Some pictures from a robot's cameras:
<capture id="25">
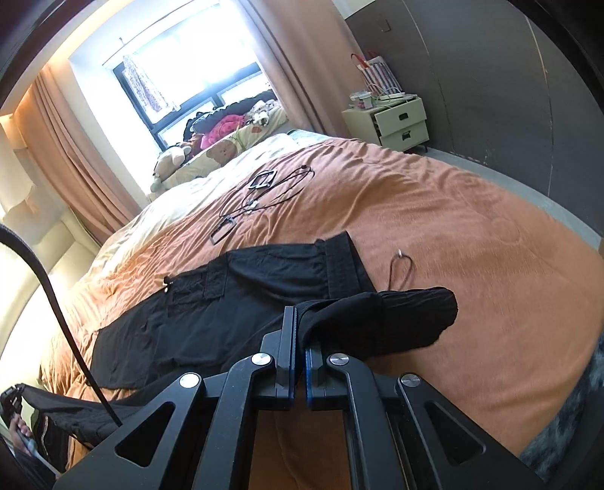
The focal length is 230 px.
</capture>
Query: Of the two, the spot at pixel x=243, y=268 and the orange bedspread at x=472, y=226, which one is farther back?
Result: The spot at pixel x=243, y=268 sits farther back.
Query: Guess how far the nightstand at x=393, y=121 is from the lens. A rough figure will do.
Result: Looks like 124 centimeters.
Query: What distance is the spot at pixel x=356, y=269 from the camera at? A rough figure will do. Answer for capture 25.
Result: 31 centimeters.
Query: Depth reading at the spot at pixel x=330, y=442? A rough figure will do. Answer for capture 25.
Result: 18 centimeters or so.
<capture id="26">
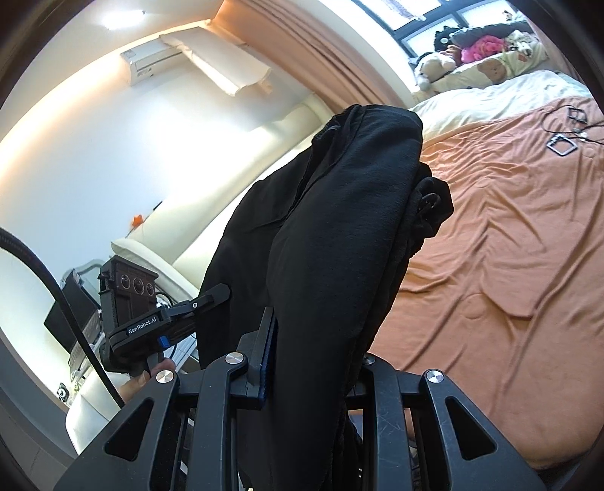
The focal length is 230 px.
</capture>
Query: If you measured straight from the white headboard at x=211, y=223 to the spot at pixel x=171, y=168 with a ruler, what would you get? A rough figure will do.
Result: My estimate is 40 centimeters.
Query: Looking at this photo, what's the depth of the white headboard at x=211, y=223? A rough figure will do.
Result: About 110 centimeters.
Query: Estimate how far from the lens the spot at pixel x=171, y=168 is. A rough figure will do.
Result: 109 centimeters from the camera.
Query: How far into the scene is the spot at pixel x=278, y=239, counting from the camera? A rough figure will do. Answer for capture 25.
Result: Approximately 46 centimeters.
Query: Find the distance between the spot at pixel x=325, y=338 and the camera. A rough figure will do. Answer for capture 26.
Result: 7 centimeters.
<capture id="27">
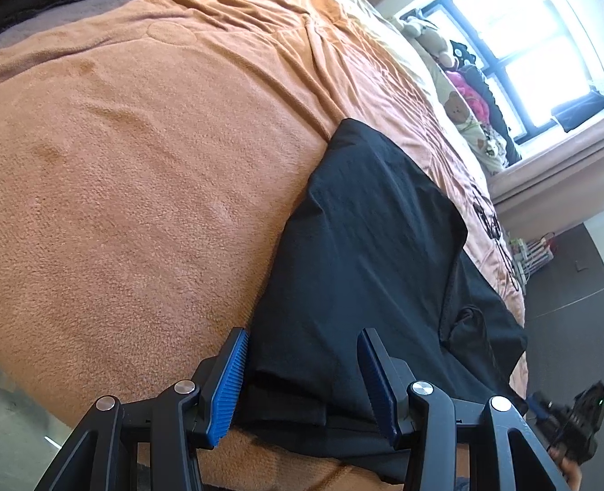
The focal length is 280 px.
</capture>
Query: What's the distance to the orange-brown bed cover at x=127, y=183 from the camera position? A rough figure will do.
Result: Close to 11 centimeters.
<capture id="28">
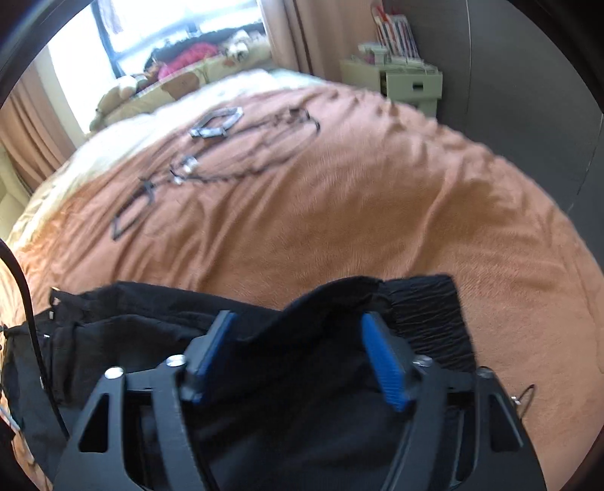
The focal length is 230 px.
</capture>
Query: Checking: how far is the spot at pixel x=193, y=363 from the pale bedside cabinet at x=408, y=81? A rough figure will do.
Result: Estimated: 133 centimeters.
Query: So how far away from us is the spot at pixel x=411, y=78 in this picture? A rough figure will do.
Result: Looks like 87 centimeters.
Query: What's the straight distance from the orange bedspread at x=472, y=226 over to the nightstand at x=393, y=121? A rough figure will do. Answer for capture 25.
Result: About 129 centimeters, straight-line.
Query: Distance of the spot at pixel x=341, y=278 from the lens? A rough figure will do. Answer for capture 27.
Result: Close to 16 centimeters.
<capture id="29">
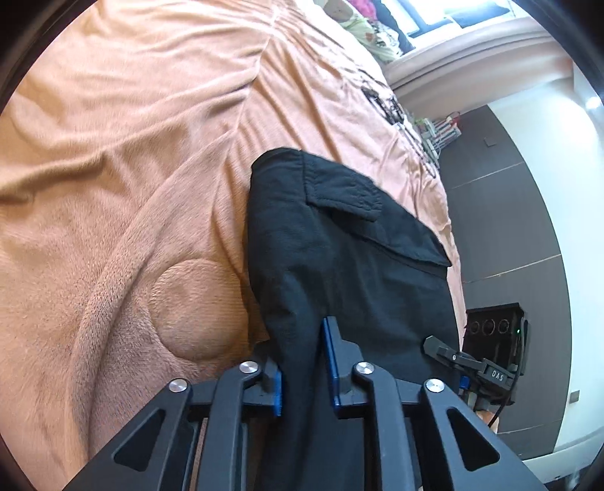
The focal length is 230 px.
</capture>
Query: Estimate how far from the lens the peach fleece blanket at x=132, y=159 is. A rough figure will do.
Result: Depth: 9 centimeters.
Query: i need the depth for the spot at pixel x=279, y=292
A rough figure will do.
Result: Looks like 10 centimeters.
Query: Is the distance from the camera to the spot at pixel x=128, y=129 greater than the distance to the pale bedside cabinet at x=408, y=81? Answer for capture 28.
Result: No
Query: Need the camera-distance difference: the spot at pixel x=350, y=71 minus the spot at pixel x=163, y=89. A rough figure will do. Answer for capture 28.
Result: About 27 centimeters further away.
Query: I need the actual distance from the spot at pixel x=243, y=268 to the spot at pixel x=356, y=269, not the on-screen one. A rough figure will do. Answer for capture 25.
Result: My estimate is 20 centimeters.
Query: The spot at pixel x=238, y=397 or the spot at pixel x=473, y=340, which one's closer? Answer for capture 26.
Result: Going with the spot at pixel x=238, y=397.
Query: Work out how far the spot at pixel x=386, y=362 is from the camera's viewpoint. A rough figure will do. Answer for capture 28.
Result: It's roughly 8 centimeters from the lens.
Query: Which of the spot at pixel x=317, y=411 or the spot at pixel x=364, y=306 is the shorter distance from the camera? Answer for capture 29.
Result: That's the spot at pixel x=317, y=411.
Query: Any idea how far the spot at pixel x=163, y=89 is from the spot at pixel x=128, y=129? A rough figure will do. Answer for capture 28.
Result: Roughly 34 centimeters in a straight line.
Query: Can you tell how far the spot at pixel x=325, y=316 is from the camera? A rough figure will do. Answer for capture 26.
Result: About 7 centimeters from the camera.
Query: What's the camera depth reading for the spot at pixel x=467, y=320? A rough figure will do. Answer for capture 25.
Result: The spot at pixel x=467, y=320 sits about 20 centimeters away.
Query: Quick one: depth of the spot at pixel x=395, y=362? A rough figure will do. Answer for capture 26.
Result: Depth: 29 centimeters.
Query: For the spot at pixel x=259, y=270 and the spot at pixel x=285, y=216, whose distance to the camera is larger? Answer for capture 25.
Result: The spot at pixel x=285, y=216, I'd say.
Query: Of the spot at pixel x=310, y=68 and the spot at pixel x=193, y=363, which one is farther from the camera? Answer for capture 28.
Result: The spot at pixel x=310, y=68 is farther.
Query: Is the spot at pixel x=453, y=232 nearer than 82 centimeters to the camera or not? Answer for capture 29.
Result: No
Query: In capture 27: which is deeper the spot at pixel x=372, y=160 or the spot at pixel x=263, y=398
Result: The spot at pixel x=372, y=160, by depth.
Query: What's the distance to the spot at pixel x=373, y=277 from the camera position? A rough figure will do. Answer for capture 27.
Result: 18 centimeters from the camera.
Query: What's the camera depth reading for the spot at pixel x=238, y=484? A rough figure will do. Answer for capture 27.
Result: Somewhere near 9 centimeters.
